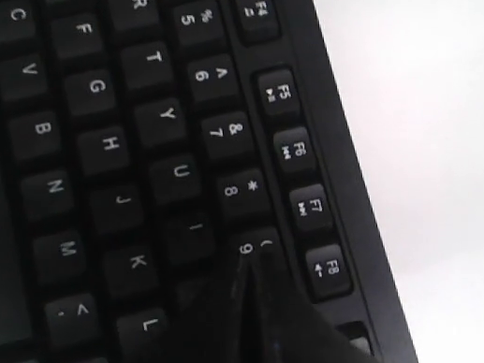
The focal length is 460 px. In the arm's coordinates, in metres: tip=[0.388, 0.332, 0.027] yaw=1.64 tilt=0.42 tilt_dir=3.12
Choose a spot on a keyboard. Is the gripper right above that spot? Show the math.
Keyboard: pixel (144, 124)
Where the gripper would land: (244, 297)
Error right in the image ≈ -0.032 m
Error up in the image ≈ 0.051 m
Image right, in the arm's axes = (cos(yaw), sin(yaw)) = (cos(1.64), sin(1.64)) = (-0.069, 0.998)
Image up, in the arm's axes = (-sin(yaw), cos(yaw)) = (-0.998, -0.069)
Move = error right × image right + error up × image up = -0.032 × (-0.069, 0.998) + 0.051 × (-0.998, -0.069) = (-0.049, -0.035) m
New position = tip + move = (0.388, 0.332) + (-0.049, -0.035) = (0.339, 0.297) m
Distance to move = √((-0.049)² + (-0.035)²) = 0.060 m
Lined up (within 0.02 m)? 0.060 ≥ 0.02, so no
